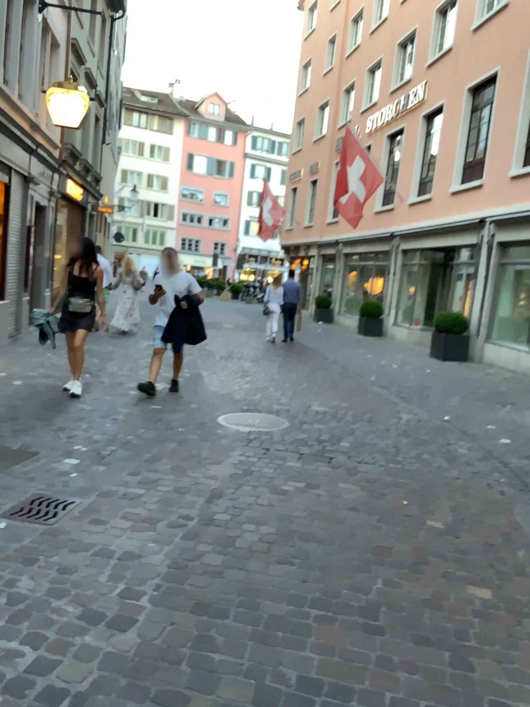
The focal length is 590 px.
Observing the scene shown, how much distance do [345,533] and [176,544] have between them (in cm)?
95

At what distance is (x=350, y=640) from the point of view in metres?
2.28

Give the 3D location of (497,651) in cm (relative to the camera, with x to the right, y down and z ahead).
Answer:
(92, 121, 233)

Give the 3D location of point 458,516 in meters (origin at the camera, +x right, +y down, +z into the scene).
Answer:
(1.22, 1.08, 3.73)

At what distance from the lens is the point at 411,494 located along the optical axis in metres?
4.05

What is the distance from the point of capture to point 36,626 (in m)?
2.17

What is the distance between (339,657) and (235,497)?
1.60 m

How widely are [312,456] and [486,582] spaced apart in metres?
2.09

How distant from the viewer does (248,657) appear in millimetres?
2119

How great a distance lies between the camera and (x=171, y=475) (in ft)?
13.1

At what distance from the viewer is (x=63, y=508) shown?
3.28 metres

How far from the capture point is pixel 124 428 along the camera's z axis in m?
4.99

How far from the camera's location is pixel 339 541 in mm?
3170

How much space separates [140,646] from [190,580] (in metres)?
0.50

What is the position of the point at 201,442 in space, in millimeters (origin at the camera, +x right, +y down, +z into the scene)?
(-517, 794, 4895)

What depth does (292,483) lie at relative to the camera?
4.07m
